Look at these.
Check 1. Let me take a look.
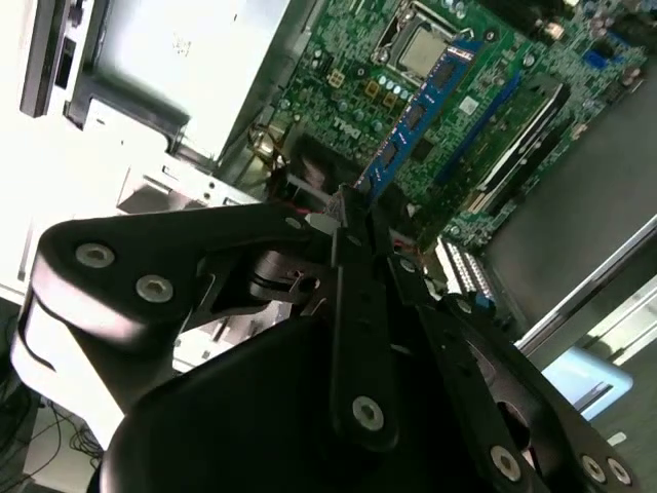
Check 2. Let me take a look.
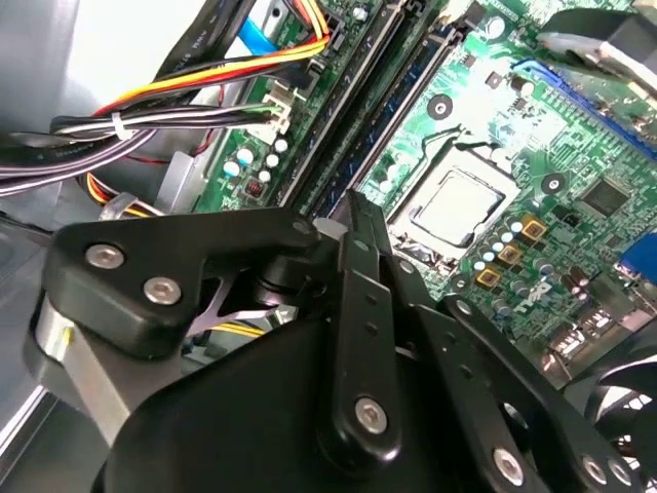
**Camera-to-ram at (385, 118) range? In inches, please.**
Looking through the camera, the ram at (385, 118) is about 7 in away.

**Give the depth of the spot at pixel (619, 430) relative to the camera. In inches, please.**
The depth of the spot at pixel (619, 430) is 7 in.

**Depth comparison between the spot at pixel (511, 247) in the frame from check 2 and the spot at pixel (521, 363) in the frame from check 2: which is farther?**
Looking at the spot at pixel (511, 247) in the frame from check 2 and the spot at pixel (521, 363) in the frame from check 2, the one further back is the spot at pixel (511, 247) in the frame from check 2.

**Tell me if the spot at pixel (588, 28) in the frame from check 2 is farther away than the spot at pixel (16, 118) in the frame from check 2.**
No.

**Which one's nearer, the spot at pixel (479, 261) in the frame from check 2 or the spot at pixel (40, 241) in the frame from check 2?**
Of the spot at pixel (479, 261) in the frame from check 2 and the spot at pixel (40, 241) in the frame from check 2, the lower depth value goes to the spot at pixel (40, 241) in the frame from check 2.

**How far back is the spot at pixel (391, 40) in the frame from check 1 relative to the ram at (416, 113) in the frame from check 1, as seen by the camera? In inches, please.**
The spot at pixel (391, 40) in the frame from check 1 sits deeper in the scene than the ram at (416, 113) in the frame from check 1, by 7 in.

